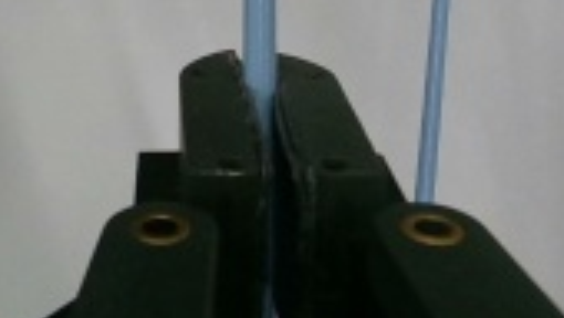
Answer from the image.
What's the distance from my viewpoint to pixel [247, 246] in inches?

3.2 inches

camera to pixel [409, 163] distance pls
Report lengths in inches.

9.3 inches

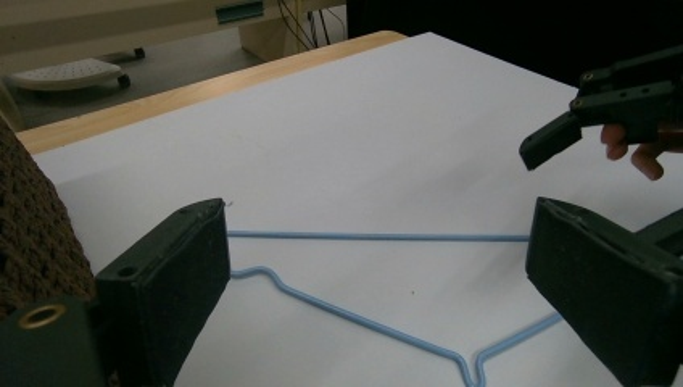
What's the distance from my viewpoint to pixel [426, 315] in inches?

9.5 inches

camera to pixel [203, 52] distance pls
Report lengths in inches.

75.3 inches

